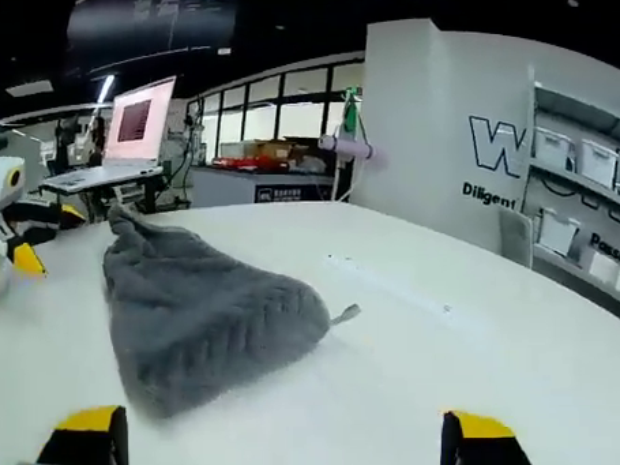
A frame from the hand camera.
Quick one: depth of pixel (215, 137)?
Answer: It's 544.6 cm away.
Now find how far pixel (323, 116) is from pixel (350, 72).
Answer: The distance is about 73.9 cm.
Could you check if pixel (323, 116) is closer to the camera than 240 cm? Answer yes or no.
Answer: No
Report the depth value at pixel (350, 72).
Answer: Its depth is about 333.2 cm.
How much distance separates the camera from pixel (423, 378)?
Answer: 23.8 cm from the camera.
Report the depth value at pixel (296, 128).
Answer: Maybe 408.4 cm.
